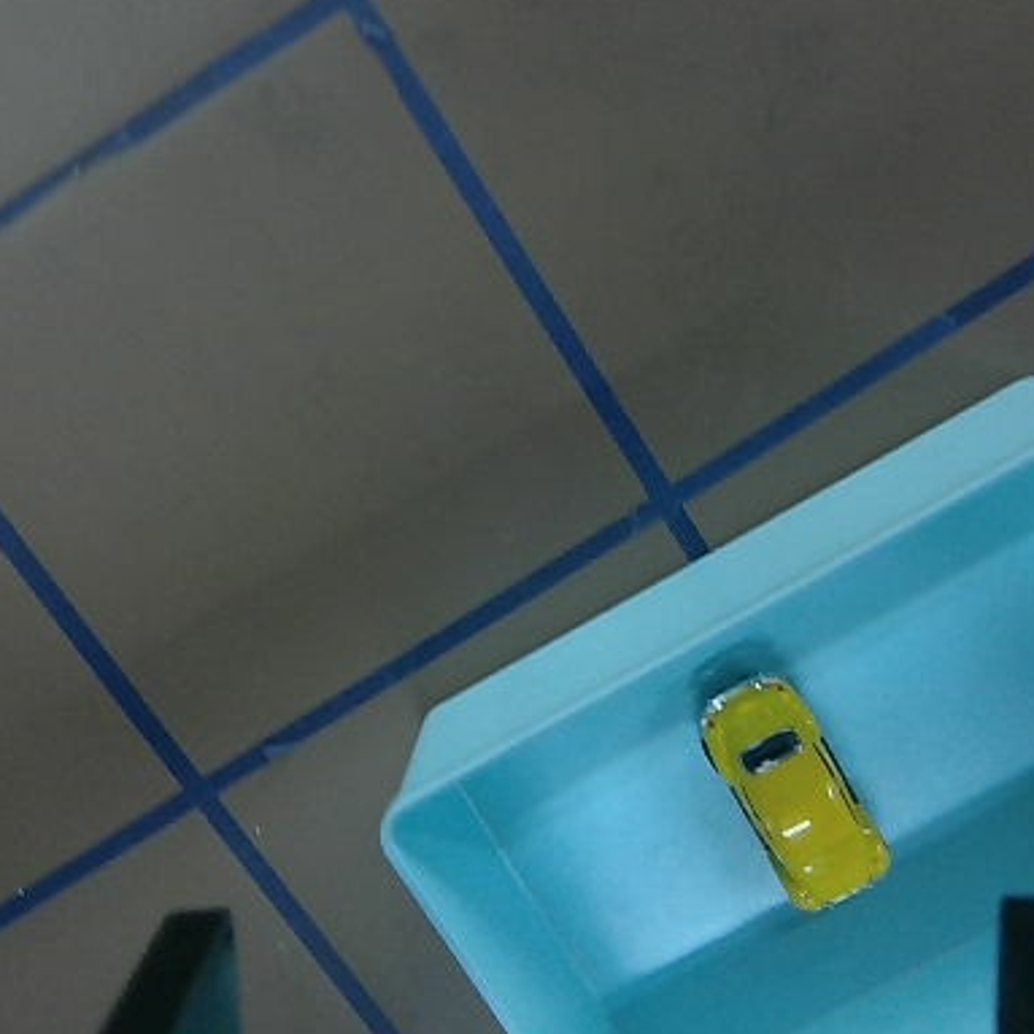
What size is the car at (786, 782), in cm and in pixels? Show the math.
Physical size ≈ 10.6 cm
Edge pixels: (732, 686), (851, 895)
Size in pixels = √((851 - 732)² + (895 - 686)²) = 241 px
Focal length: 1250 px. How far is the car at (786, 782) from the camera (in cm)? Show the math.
Distance from the camera = focal length × physical size / size in pixels = 1250 × 10.6 / 241 = 55.0 cm
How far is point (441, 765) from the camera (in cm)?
46.6
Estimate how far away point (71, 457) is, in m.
0.518
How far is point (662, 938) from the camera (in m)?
0.568
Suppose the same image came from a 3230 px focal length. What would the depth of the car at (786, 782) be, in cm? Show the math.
Distance from the camera = focal length × physical size / size in pixels = 3230 × 10.6 / 241 = 142.1 cm
